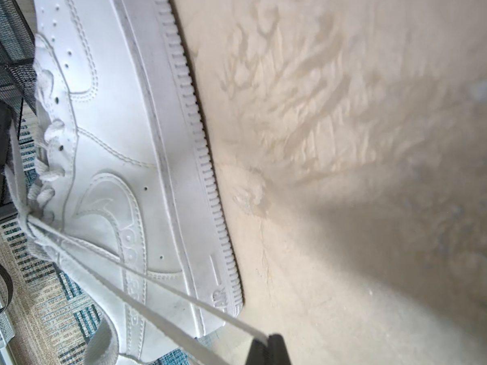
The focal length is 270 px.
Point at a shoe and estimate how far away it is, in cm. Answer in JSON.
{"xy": [121, 211], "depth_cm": 15.9}
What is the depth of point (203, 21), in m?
0.125
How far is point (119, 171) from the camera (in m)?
0.155
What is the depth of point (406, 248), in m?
0.075
